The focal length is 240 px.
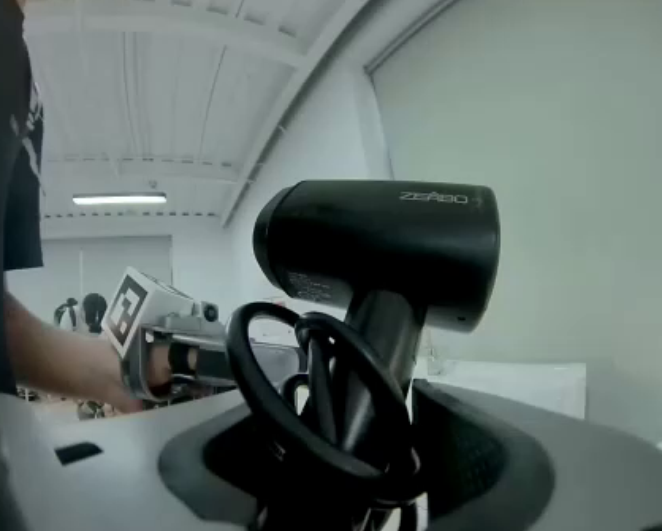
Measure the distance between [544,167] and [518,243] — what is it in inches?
11.11

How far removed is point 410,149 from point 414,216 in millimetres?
1164

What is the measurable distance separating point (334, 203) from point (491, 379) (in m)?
0.830

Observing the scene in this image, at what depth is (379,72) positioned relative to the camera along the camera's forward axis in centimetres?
120.3

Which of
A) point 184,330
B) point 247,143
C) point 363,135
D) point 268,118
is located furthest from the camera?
point 247,143

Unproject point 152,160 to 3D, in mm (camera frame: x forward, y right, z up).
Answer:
(2227, -1985, 1123)

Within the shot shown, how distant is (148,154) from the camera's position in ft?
6.976

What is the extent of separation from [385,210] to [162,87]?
2.324 metres

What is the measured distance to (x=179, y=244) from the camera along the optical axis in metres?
3.622

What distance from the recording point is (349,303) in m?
0.116

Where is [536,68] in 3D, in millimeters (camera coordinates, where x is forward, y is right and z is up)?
(532, 733, 731)

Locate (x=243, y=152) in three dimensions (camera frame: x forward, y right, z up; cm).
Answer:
(243.5, -98.3, 122.1)

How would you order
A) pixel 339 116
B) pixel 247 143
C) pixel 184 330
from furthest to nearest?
pixel 247 143, pixel 339 116, pixel 184 330

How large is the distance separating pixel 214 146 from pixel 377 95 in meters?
1.817

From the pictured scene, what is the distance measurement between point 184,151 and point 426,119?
2417 mm

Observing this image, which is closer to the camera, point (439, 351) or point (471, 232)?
point (471, 232)

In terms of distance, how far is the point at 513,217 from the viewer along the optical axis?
0.694m

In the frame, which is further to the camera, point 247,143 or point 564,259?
point 247,143

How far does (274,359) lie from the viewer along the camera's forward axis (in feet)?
0.572

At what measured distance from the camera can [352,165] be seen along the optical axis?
120.6 centimetres

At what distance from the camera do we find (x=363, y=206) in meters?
0.108

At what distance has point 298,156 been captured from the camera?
173.3 cm
